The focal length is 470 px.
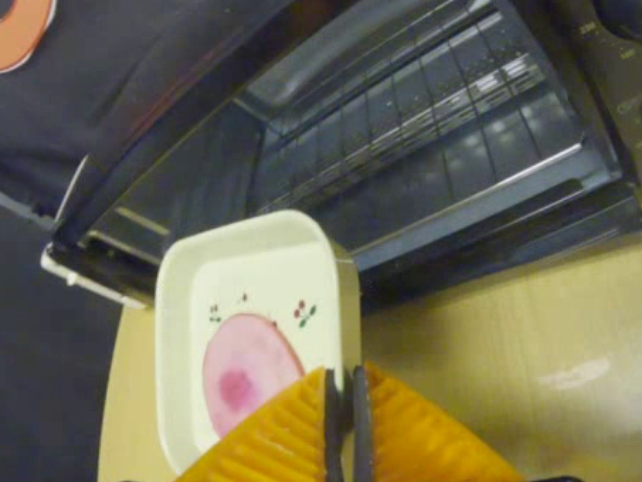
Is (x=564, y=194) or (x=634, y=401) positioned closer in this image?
(x=634, y=401)

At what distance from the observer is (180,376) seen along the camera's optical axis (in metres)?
0.222

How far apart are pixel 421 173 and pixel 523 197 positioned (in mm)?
77

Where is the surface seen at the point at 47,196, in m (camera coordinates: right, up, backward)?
(-0.558, 0.087, -0.803)

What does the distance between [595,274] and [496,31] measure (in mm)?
190

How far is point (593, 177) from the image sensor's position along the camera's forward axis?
0.619ft

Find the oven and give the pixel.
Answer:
[420, 57]

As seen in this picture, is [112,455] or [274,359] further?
[112,455]

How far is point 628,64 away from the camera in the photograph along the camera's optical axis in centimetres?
11.9

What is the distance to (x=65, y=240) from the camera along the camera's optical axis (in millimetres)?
234

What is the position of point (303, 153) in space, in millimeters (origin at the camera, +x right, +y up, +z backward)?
(-14, 78, -354)

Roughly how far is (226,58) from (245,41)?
10mm

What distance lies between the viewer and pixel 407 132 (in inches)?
11.61

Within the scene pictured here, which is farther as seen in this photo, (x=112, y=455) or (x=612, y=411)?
(x=112, y=455)

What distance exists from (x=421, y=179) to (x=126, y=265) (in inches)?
7.45

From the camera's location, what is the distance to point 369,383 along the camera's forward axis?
134mm

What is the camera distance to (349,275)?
162mm

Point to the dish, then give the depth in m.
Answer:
(243, 298), 0.212 m

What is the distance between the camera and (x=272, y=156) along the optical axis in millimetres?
375
